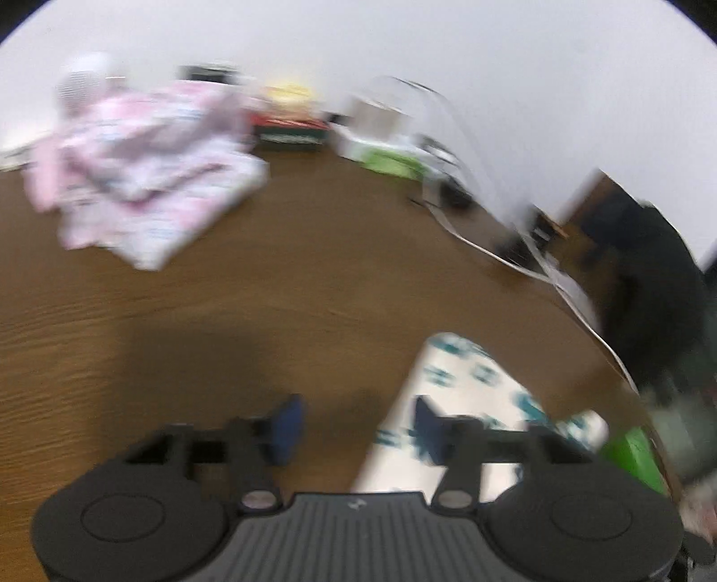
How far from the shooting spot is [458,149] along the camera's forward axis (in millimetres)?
623

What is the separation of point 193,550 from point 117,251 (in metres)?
0.227

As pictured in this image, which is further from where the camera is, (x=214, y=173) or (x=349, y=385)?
(x=214, y=173)

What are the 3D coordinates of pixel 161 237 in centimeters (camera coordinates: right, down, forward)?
(-13.8, -5.8, 19.3)

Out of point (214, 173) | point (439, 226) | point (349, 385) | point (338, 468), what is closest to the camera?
point (338, 468)

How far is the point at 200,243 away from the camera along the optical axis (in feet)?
0.721

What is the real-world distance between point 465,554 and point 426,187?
44.4 cm

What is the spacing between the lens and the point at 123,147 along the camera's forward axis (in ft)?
0.527

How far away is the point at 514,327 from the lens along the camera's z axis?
0.925ft

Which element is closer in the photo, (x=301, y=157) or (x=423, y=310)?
(x=423, y=310)

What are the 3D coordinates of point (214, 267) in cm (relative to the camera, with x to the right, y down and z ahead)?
(-10.1, -3.7, 21.0)

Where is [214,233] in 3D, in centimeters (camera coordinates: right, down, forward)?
(-11.2, -6.8, 23.1)

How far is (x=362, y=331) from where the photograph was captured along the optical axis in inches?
8.57

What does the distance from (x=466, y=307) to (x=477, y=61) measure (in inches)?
21.27

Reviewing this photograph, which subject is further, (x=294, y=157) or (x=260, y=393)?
(x=294, y=157)

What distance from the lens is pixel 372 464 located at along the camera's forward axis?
160 millimetres

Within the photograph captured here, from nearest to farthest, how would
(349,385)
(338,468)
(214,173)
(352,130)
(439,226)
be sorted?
(338,468) → (349,385) → (214,173) → (439,226) → (352,130)

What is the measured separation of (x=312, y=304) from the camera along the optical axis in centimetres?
21.8

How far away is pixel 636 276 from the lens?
546 millimetres

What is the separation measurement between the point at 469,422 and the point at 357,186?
318 millimetres

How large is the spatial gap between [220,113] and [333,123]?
0.257 m

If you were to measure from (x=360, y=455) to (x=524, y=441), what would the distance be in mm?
99

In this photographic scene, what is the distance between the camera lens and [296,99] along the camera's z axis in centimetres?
36.1
